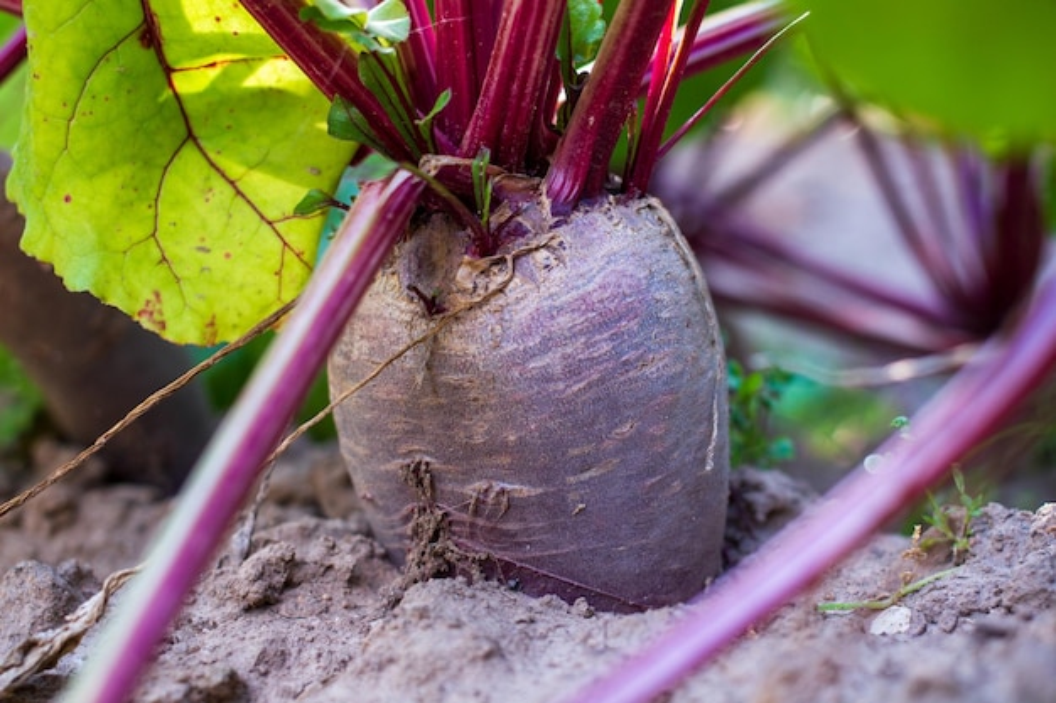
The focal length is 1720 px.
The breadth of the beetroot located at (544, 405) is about 4 in.
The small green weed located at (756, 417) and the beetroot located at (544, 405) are 5 in apart.
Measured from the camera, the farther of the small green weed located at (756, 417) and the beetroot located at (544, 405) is the small green weed.
